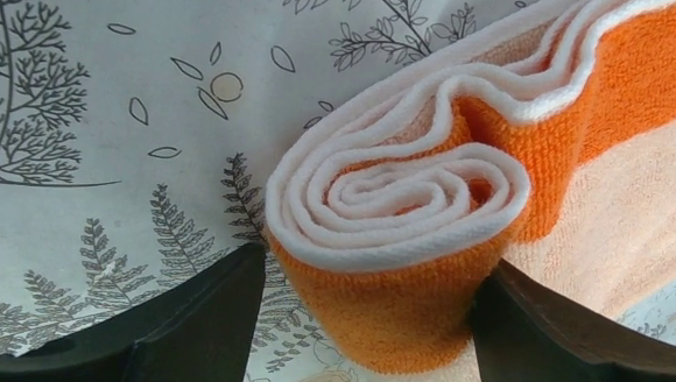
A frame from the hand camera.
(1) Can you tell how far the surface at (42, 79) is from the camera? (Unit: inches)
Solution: 3.9 inches
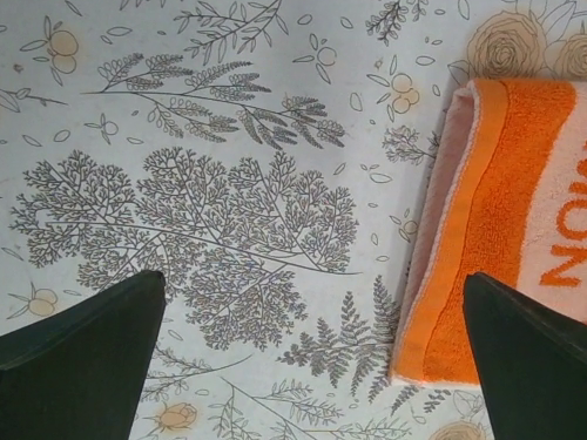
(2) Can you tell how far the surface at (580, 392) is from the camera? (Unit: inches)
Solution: 3.2 inches
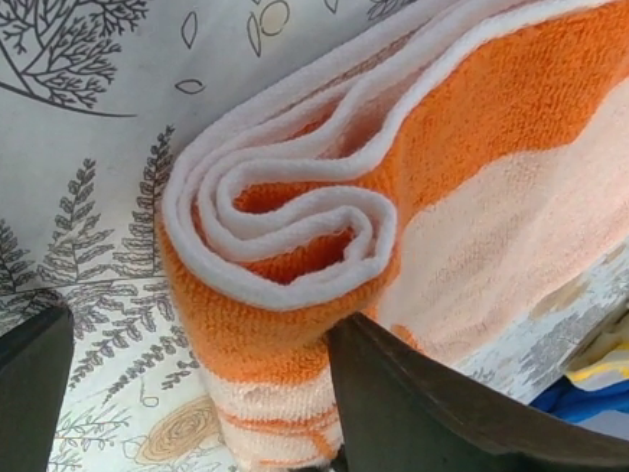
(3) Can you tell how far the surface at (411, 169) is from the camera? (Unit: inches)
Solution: 6.0 inches
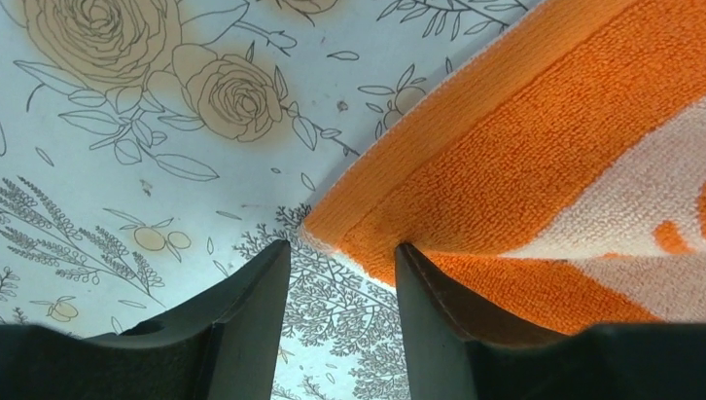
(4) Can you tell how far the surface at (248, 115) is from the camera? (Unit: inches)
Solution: 5.0 inches
